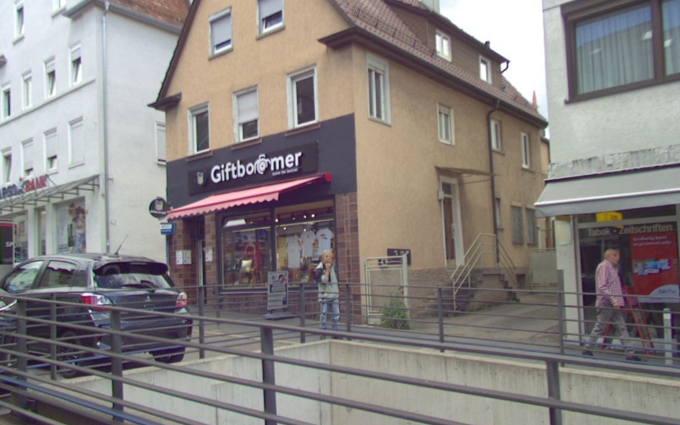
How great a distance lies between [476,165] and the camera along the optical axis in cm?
1967

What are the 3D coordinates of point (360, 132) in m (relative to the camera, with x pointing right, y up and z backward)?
(0.47, 1.83, -14.58)

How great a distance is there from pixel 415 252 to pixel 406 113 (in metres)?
3.59

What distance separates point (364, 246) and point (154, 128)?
1247 centimetres

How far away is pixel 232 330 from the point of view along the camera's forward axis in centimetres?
1321

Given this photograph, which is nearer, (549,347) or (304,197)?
(549,347)

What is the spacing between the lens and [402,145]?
52.8ft

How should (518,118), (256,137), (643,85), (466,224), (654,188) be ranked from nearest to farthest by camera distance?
1. (654,188)
2. (643,85)
3. (256,137)
4. (466,224)
5. (518,118)

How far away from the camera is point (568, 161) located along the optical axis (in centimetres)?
1159

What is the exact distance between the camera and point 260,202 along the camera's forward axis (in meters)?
13.5

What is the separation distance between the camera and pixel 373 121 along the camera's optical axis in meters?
15.0

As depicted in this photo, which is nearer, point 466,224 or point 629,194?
point 629,194

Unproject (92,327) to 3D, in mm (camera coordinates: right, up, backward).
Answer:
(-2819, -1282, -6624)

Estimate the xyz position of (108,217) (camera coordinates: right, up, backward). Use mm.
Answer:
(-8269, -168, -20855)

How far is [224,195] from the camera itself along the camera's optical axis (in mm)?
16767

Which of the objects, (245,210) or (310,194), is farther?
(245,210)

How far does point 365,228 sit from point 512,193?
30.7 feet

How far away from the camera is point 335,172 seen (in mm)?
14656

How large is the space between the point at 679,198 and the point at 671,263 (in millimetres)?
2316

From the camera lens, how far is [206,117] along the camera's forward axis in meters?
19.7

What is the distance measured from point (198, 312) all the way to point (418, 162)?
41.6 ft

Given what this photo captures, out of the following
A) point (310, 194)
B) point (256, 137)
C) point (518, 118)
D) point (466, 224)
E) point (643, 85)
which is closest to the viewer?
point (643, 85)

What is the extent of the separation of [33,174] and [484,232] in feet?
58.8
